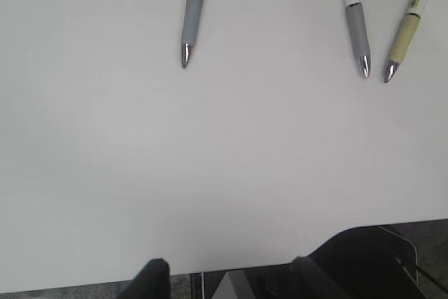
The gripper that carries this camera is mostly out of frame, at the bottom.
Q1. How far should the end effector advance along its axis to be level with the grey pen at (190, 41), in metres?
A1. 0.21 metres from the fingertips.

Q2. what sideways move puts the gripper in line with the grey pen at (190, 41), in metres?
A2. For the grey pen at (190, 41): 0.03 metres left.

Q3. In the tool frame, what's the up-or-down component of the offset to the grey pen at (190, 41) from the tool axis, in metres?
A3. Offset is 0.06 metres up.

